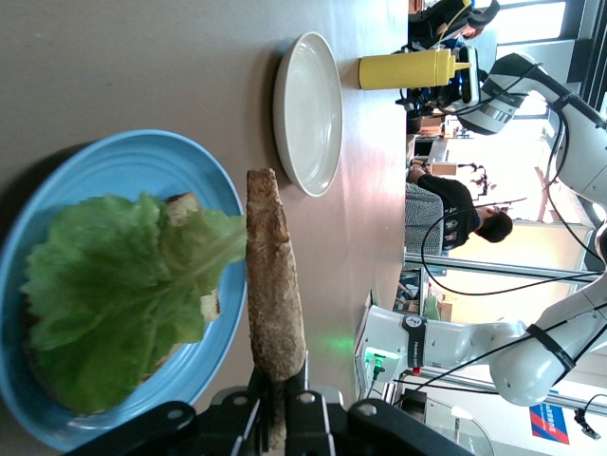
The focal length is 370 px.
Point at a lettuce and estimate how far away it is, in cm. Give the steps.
Pixel: (123, 285)
Edges: (31, 252), (202, 335)
Size in pixels = sqrt((202 - 31)^2 + (335 - 252)^2) = 190 px
Real size ≈ 11.3 cm
Depth = focal length * real size / size in pixels = 370 * 11.3 / 190 = 22.0 cm
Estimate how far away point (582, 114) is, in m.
0.732
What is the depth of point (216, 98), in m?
0.317
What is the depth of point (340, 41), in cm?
61.1
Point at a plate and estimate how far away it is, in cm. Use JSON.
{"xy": [123, 161], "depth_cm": 22.6}
